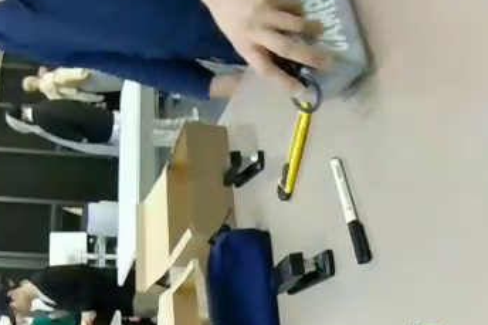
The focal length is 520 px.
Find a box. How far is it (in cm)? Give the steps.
Location: (186, 205)
Endpoints: (185, 125), (185, 264)
Size in the image = 264 - 125 = 139 px
Physical size ≈ 25.3 cm
Distance = focal length * physical size / size in the image = 520 * 25.3 / 139 = 94.6 cm
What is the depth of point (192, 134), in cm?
92.6
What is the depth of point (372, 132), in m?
0.524
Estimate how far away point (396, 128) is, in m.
0.486
